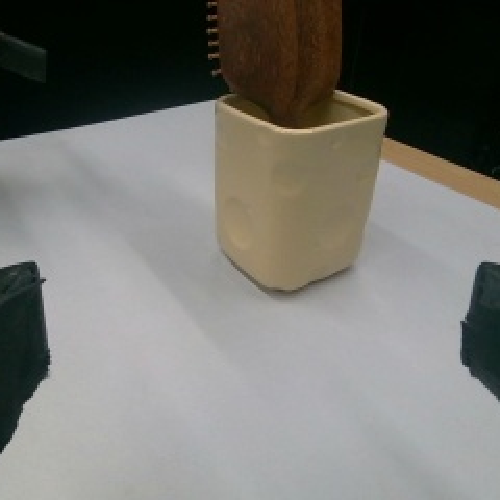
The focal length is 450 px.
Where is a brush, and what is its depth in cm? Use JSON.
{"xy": [280, 53], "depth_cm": 25.3}
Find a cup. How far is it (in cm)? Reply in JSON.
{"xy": [296, 188], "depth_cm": 24.4}
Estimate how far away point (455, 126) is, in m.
1.450
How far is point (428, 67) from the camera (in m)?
1.371
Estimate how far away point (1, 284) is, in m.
0.079
